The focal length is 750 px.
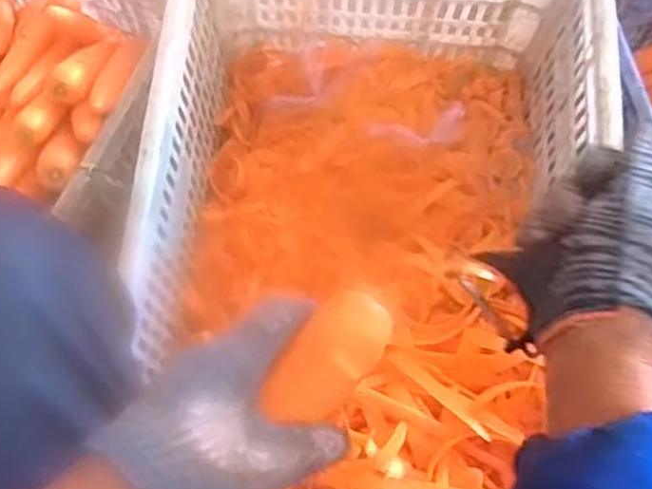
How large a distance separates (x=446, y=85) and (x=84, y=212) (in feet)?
1.613

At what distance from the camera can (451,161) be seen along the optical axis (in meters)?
0.926

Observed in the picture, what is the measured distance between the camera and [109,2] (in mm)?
837

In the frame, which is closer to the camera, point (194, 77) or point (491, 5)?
point (194, 77)

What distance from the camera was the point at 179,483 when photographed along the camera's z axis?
33.9 cm

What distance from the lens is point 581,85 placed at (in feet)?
2.489

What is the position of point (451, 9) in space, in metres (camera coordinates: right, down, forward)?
(0.150, -0.280, 0.893)

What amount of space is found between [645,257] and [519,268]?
7.5 cm

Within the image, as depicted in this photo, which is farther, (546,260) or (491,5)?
(491,5)

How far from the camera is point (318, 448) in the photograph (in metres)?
0.377

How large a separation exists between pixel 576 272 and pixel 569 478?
0.099 m

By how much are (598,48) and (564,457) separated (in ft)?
1.551

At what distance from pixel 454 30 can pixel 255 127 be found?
0.921ft

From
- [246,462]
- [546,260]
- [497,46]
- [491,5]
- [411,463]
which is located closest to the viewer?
[246,462]

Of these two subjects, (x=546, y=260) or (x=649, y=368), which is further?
(x=546, y=260)

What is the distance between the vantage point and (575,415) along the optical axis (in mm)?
393

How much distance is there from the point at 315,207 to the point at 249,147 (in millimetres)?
117

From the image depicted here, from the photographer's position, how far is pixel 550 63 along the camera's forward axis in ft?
2.886

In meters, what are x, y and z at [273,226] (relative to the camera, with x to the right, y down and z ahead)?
(-0.062, -0.022, 0.885)

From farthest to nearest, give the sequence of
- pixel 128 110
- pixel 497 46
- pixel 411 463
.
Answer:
pixel 497 46
pixel 128 110
pixel 411 463

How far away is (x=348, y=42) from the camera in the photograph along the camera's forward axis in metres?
0.989

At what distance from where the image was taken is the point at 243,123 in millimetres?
971

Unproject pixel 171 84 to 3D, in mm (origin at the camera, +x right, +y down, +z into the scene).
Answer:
(-148, -154, 712)
